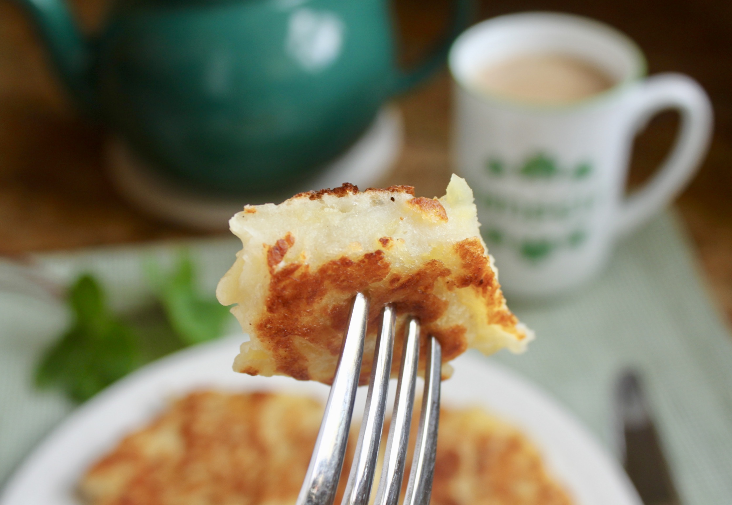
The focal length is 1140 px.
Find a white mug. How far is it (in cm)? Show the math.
Position in the image: (563, 151)
Endpoints: (548, 293), (579, 17)
Apparent span = √((579 - 548)² + (293 - 17)²) = 278 px
Actual span ≈ 11.3 cm
Depth = focal length × actual span / apparent span = 1140 × 11.3 / 278 = 46.3 cm
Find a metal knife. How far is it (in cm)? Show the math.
Position in the image: (641, 444)
Endpoints: (622, 372), (659, 504)
Apparent span = √((659 - 622)² + (504 - 372)²) = 137 px
Actual span ≈ 4.9 cm
Depth = focal length × actual span / apparent span = 1140 × 4.9 / 137 = 40.8 cm
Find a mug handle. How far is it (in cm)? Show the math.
Position in the image: (681, 149)
Endpoints: (629, 233), (686, 76)
Apparent span = √((686 - 629)² + (233 - 76)²) = 167 px
Actual span ≈ 7.0 cm
Depth = focal length × actual span / apparent span = 1140 × 7.0 / 167 = 47.8 cm
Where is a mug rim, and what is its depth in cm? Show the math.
Position in the image: (539, 106)
Endpoints: (447, 61), (646, 64)
Apparent span = √((646 - 447)² + (64 - 61)²) = 199 px
Actual span ≈ 8.0 cm
Depth = focal length × actual span / apparent span = 1140 × 8.0 / 199 = 45.8 cm
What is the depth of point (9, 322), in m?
0.457
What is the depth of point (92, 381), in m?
0.432
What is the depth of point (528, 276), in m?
0.472
